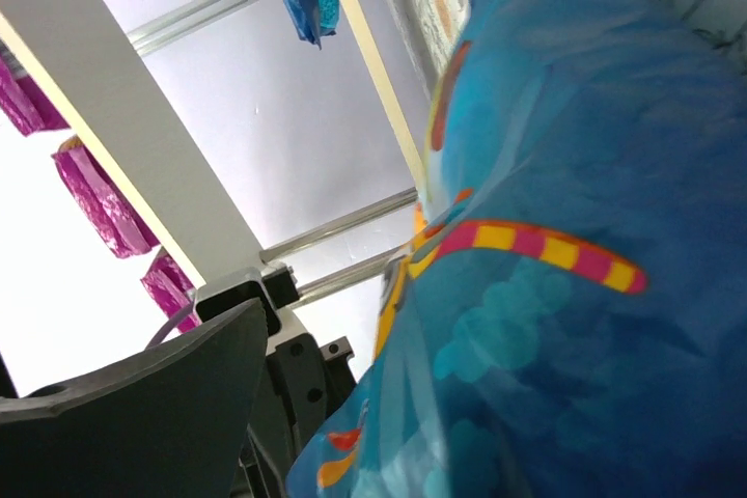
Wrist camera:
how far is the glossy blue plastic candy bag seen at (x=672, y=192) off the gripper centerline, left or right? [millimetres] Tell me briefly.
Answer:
About 41 mm to the right, I think.
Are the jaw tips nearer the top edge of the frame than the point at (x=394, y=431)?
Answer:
Yes.
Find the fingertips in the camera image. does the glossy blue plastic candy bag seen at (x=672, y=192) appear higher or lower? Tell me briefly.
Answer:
The glossy blue plastic candy bag seen at (x=672, y=192) is higher in the camera image.
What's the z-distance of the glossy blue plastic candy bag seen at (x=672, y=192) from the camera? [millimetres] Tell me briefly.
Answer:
The depth is 65 mm.
